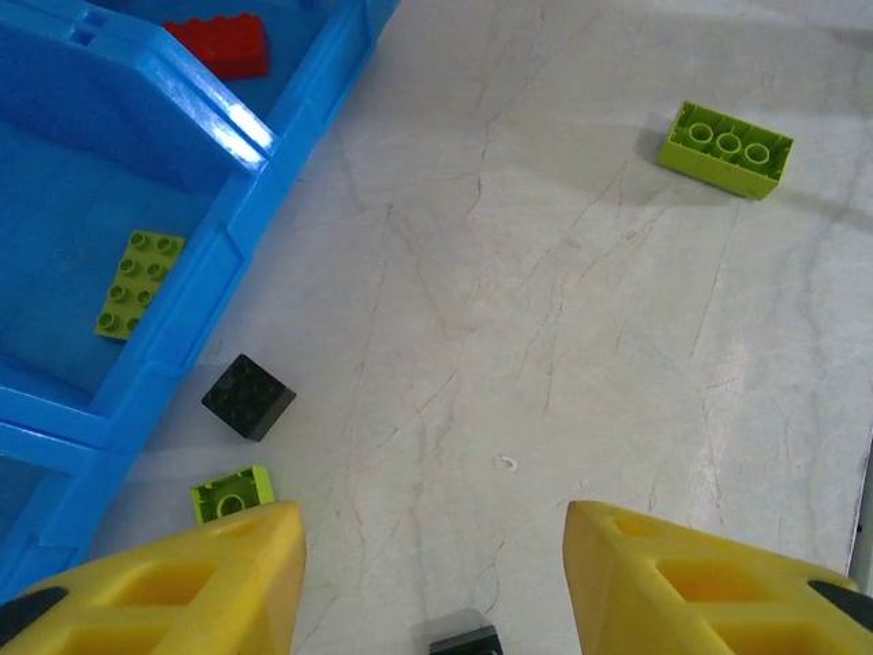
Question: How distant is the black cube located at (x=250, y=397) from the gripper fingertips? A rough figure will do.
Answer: around 194 mm

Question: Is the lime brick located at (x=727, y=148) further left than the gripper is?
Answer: no

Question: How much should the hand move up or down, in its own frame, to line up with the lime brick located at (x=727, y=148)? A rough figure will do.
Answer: 32 mm up

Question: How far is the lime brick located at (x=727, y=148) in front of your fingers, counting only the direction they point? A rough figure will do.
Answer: around 250 mm

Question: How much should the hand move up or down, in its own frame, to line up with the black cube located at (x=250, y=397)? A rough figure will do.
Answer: 75 mm down

